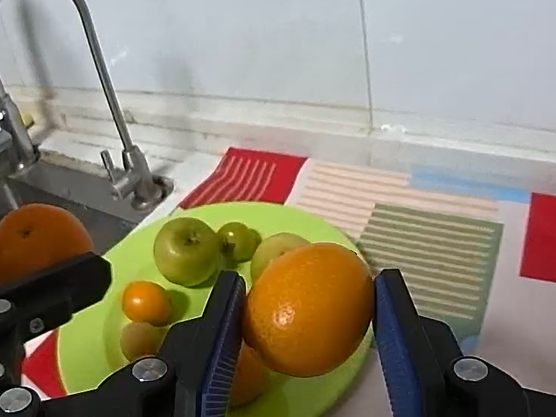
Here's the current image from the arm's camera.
Prompt: How wide does the hand have to open to take the paler orange seen at [307, 308]? Measure in m. Round it. Just the number.
Response: 0.03

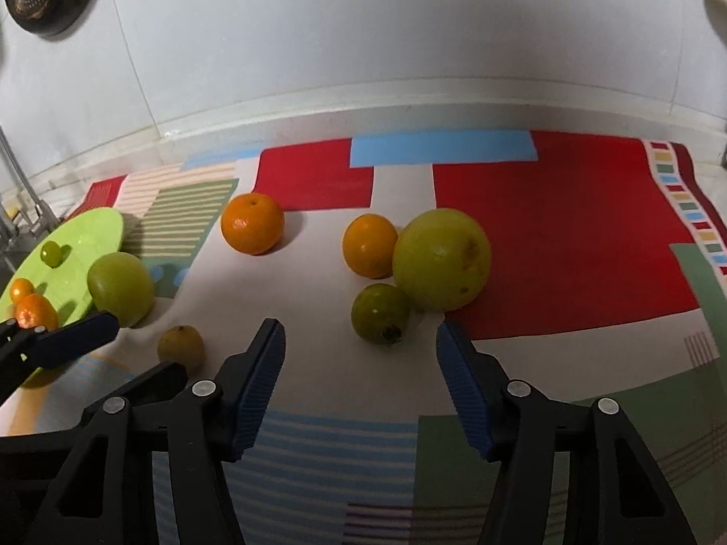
Prompt: How wide does the hand have to open to take the small green fruit seen at [380, 313]? Measure in m. Round it. Just the number.
Response: 0.03

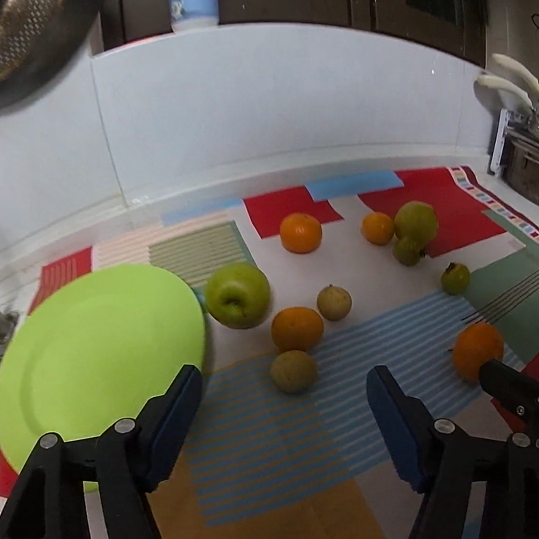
Prompt: How wide does the hand have to open to take the small brownish fruit seen at [294, 372]? Measure in m. Round it. Just the number.
Response: 0.03

